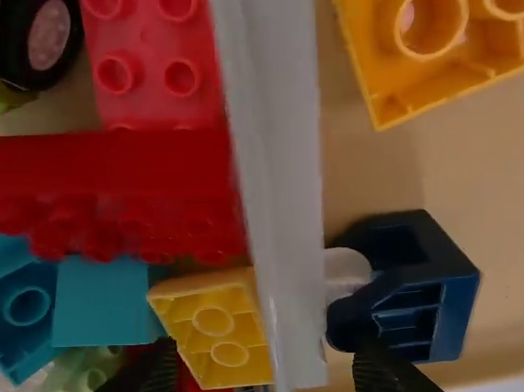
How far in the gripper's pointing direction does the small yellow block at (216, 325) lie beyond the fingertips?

0.014m

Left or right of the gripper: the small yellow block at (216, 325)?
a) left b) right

a)

